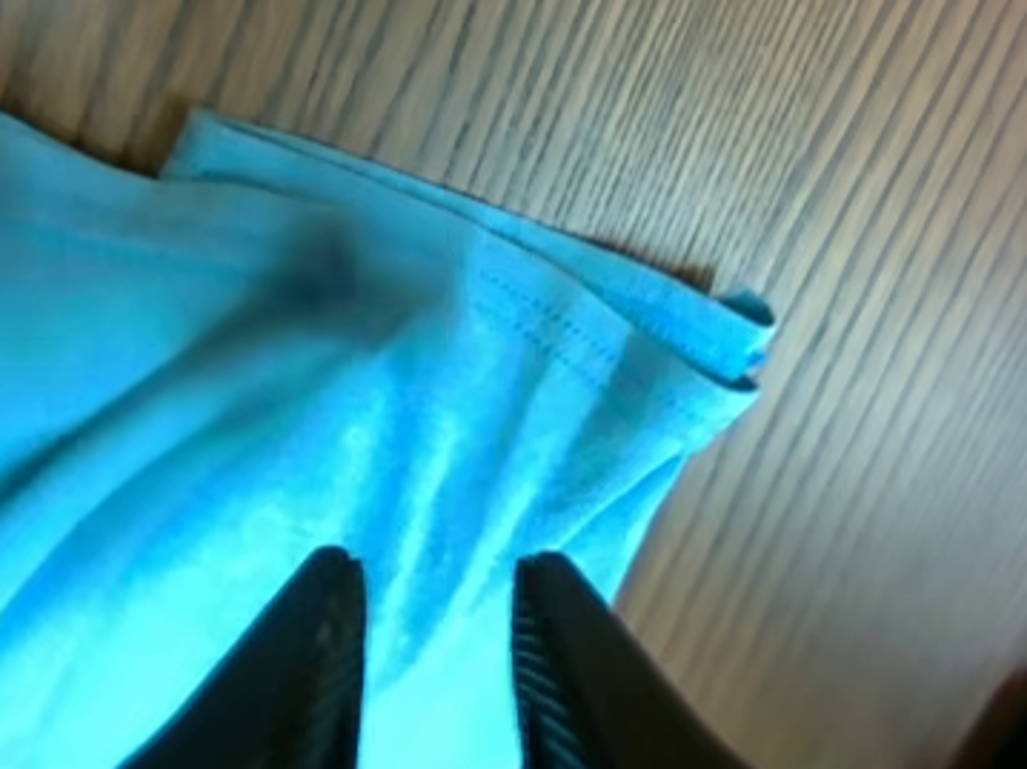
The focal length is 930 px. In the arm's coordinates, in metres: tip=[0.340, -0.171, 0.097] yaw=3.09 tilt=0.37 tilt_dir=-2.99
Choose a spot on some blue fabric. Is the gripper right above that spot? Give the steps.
Blue fabric: pixel (27, 387)
Spot straight below the gripper: (260, 272)
Offset right in the image: about -0.044 m
Offset up in the image: about -0.016 m
Image right, in the arm's axes = (cos(yaw), sin(yaw)) = (cos(3.09), sin(3.09)) = (-0.999, 0.052)
Image up, in the arm's axes = (-sin(yaw), cos(yaw)) = (-0.052, -0.999)
Move = offset right * image right + offset up * image up = -0.044 * (-0.999, 0.052) + (-0.016) * (-0.052, -0.999) = (0.045, 0.014) m
Goal = tip + move = (0.340, -0.171) + (0.045, 0.014) = (0.385, -0.157) m
Distance to move = sqrt(0.045^2 + 0.014^2) = 0.047 m
Lined up (within 0.02 m)? 0.047 >= 0.02, so no
